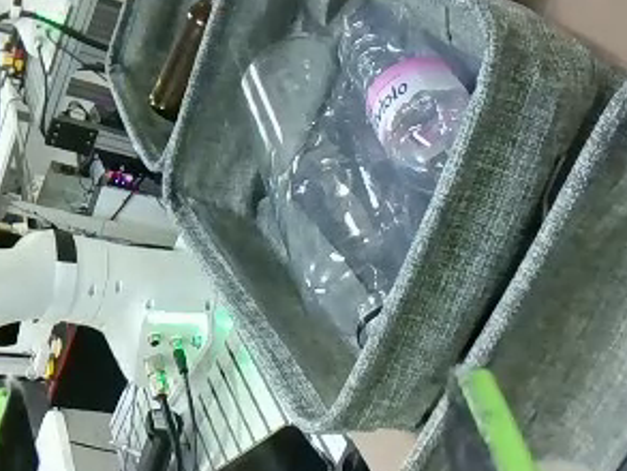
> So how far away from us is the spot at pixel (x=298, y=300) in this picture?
approximately 501 mm
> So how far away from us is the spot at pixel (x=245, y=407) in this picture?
approximately 860 mm
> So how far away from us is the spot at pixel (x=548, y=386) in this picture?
approximately 323 mm
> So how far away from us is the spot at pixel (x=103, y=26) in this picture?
approximately 2121 mm
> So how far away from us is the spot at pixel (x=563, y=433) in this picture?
approximately 327 mm
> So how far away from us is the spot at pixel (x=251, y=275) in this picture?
approximately 501 mm
